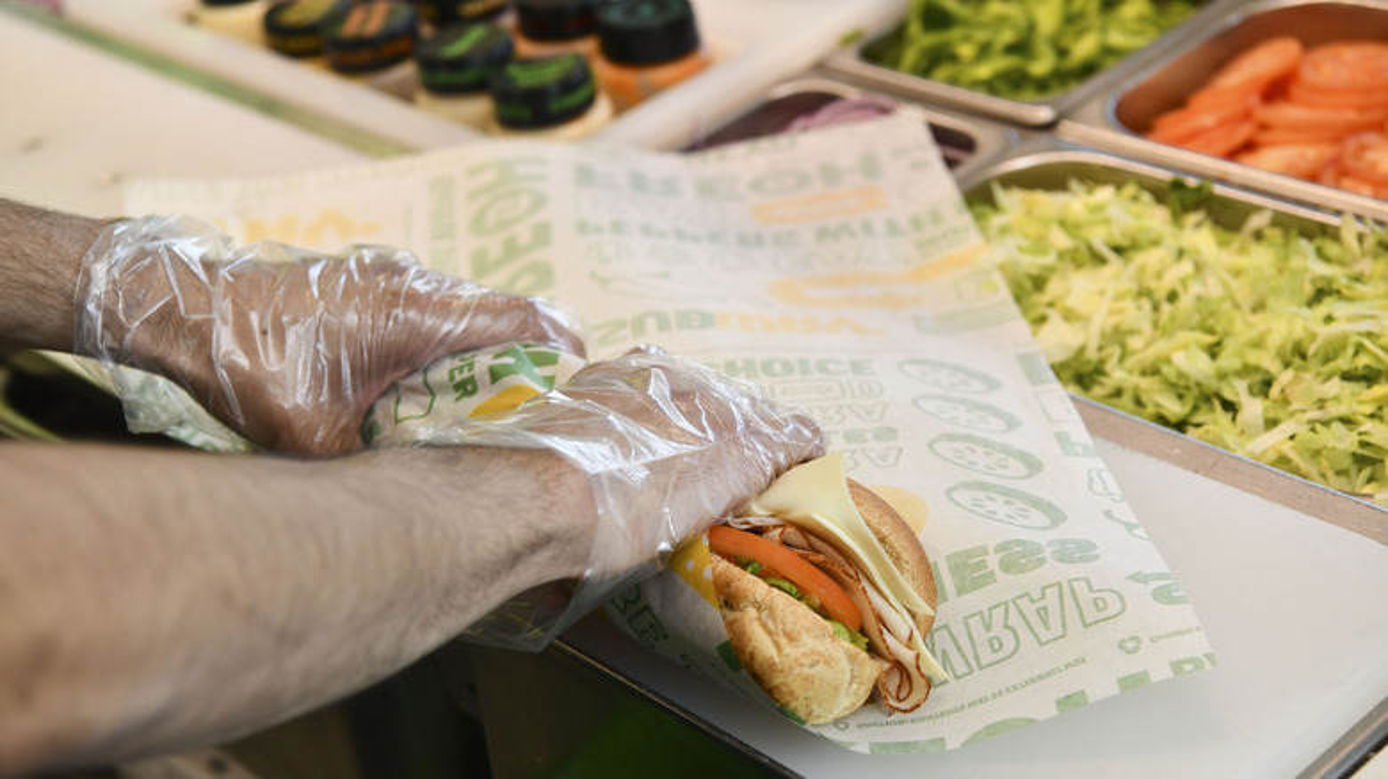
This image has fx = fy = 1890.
the paper sandwich wrapper end-to-end length: 49.0 centimetres
the sandwich at (x=826, y=596) span across: 8.2 centimetres
camera proximity the sliced cheese vs the stainless steel tray at (x=828, y=89): the sliced cheese
the paper sandwich wrapper at (x=821, y=338) ↔ the tomato slice in sandwich at (x=787, y=570) distance: 19.6 centimetres
